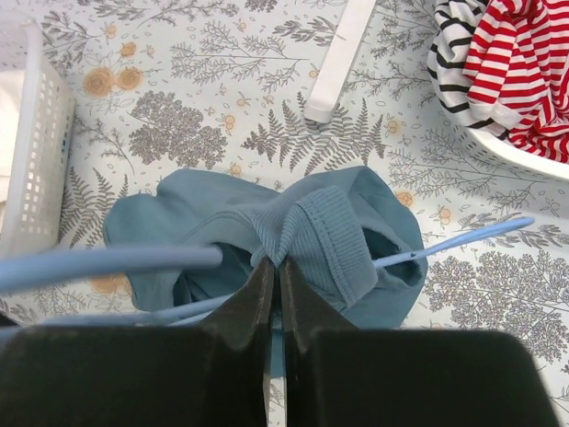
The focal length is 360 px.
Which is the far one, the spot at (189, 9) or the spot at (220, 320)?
The spot at (189, 9)
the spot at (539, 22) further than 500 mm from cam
No
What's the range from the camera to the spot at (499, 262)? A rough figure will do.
359 mm
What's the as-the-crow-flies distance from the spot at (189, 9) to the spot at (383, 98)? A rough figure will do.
262 mm
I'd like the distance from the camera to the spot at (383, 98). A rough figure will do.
397 mm
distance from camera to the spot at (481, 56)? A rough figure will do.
269 mm
